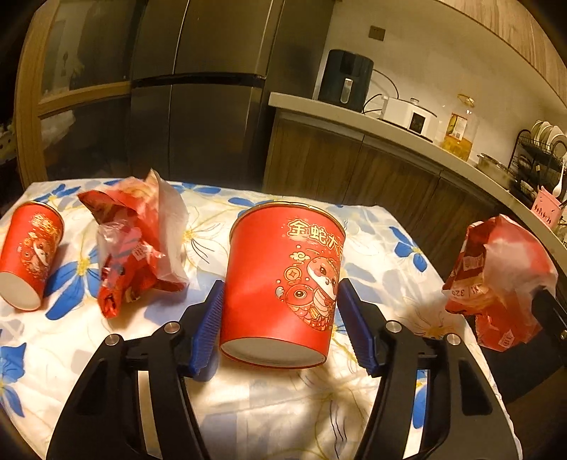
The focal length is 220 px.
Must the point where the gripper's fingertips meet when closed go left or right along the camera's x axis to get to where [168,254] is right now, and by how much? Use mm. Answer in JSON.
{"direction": "left", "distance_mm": 69}

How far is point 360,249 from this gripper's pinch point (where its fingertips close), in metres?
0.178

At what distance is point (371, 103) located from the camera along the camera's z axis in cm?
90.8

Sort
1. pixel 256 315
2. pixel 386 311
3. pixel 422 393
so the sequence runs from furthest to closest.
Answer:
pixel 386 311, pixel 422 393, pixel 256 315

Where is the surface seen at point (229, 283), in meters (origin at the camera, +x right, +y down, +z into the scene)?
(-0.028, 0.028, 0.111)

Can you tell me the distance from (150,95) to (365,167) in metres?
0.907

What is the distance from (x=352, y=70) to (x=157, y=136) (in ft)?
2.945

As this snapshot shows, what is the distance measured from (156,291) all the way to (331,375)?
0.140 meters

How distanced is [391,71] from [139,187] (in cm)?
129.0

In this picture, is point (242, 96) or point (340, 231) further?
point (242, 96)

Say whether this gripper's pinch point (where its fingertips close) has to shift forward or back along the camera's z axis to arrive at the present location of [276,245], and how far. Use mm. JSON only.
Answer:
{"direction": "back", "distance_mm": 21}

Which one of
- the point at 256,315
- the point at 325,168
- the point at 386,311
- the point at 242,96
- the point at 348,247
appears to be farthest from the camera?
the point at 325,168

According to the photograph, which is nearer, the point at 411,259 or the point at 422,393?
the point at 422,393

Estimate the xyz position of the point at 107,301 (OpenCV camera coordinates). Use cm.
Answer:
(-11.0, 4.4, 10.0)

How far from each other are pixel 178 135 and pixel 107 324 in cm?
79.1

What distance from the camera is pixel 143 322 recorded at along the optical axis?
0.394 ft

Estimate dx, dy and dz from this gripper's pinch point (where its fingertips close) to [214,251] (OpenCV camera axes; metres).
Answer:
(-0.062, -0.016, 0.064)

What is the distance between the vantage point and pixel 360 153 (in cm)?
65.4

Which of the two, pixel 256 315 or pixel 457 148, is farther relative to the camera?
pixel 457 148

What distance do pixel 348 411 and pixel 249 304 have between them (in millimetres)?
98

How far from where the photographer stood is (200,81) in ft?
1.891

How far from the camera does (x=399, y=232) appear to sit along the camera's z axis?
335 mm

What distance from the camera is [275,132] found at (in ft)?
2.368

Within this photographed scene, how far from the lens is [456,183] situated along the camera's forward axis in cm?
55.8

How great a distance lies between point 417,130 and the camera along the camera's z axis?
0.703 metres

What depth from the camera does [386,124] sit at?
1.845 feet

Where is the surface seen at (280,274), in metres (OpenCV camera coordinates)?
(-0.001, 0.020, 0.098)
